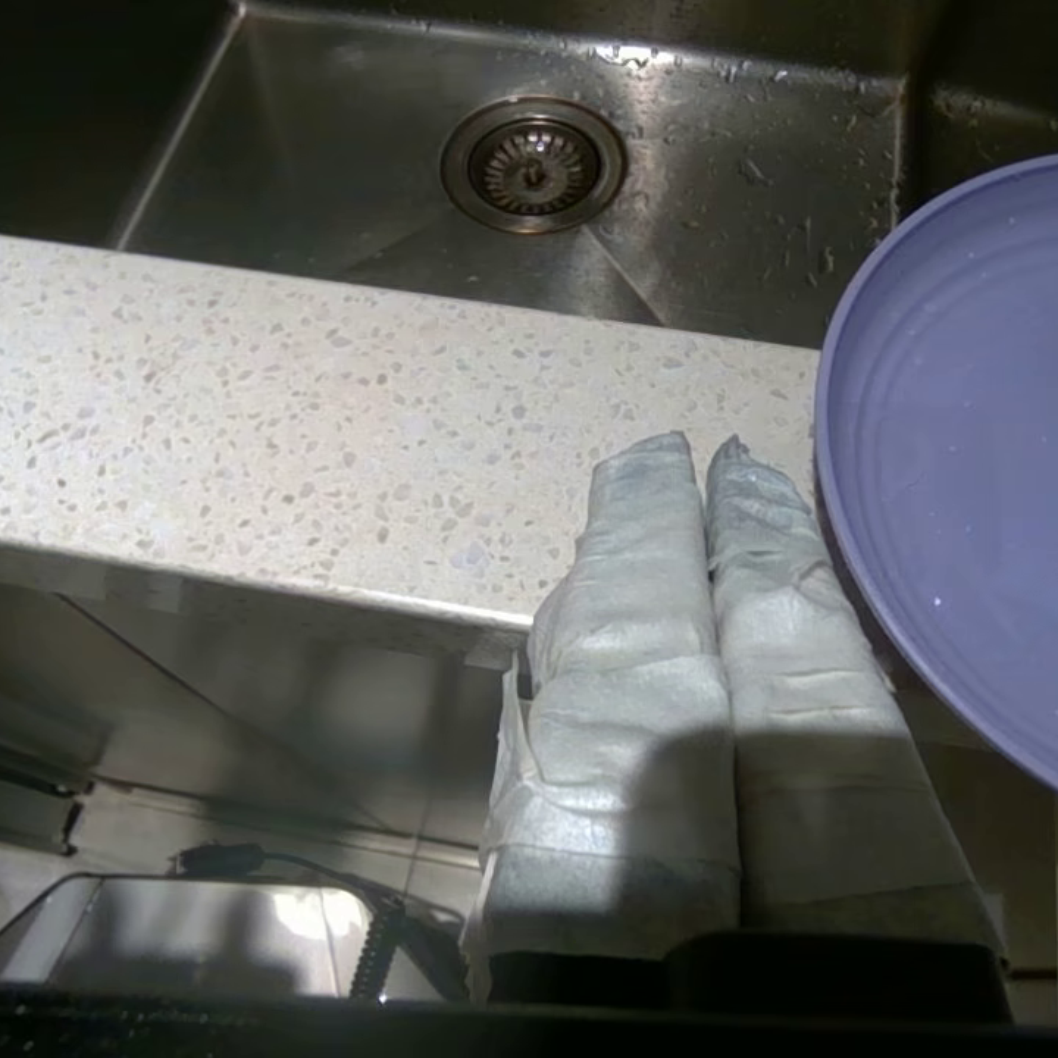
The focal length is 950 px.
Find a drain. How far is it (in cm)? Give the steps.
Pixel: (531, 152)
Opposite edges: (443, 165), (623, 165)
Size in pixels = 623 − 443 = 180 px
Physical size ≈ 11.4 cm
Depth = focal length × physical size / size in pixels = 950 × 11.4 / 180 = 60.2 cm
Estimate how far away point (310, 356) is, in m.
0.271
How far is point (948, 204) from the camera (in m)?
0.261
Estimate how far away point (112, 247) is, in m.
0.544
